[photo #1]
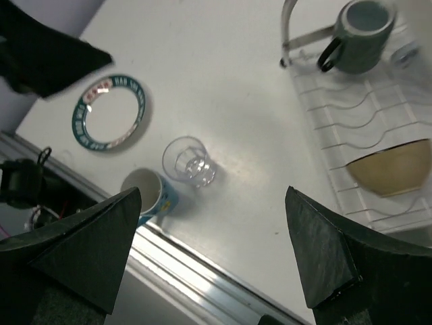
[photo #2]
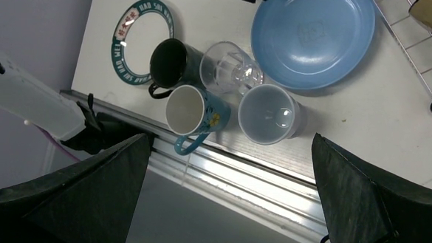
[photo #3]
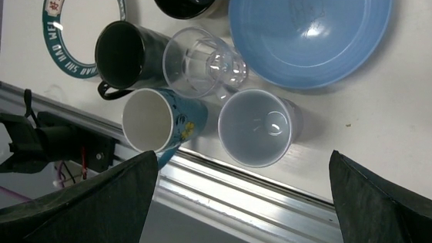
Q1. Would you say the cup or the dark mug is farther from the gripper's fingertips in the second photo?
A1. dark mug

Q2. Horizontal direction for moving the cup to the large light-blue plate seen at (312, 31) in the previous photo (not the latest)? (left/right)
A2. right

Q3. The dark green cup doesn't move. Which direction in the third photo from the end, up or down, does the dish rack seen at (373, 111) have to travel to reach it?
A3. up

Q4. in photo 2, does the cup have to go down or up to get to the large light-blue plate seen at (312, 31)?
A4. up

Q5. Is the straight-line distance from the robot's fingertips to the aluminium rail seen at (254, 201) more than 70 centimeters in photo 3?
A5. no

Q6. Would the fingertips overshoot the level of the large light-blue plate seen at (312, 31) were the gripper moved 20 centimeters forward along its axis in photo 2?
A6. no

